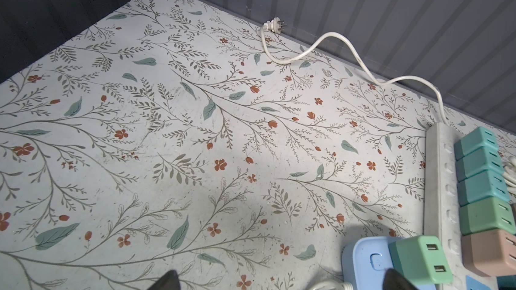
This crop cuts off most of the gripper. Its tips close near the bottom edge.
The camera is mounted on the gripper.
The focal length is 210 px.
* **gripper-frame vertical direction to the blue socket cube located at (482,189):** down
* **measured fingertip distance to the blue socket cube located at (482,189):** 0.318m
